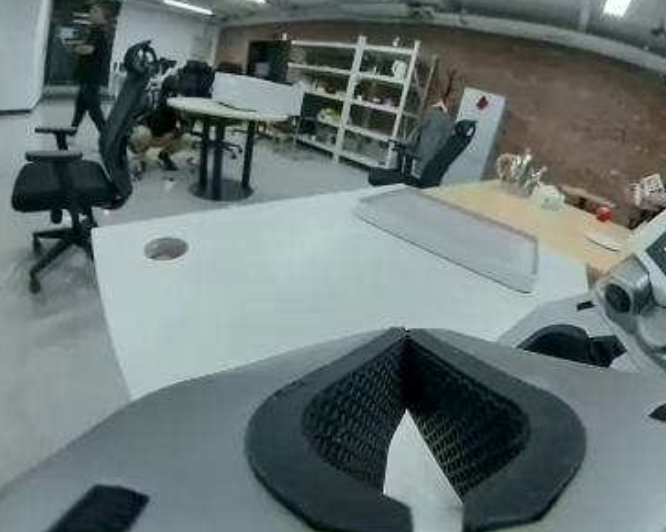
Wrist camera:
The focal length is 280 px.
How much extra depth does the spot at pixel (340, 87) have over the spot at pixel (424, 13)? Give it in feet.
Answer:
5.1 feet.
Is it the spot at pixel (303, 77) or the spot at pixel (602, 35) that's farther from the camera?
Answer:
The spot at pixel (303, 77).
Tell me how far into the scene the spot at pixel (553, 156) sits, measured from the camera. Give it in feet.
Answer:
8.8 feet.
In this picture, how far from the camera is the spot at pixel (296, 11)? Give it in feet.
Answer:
14.2 feet.
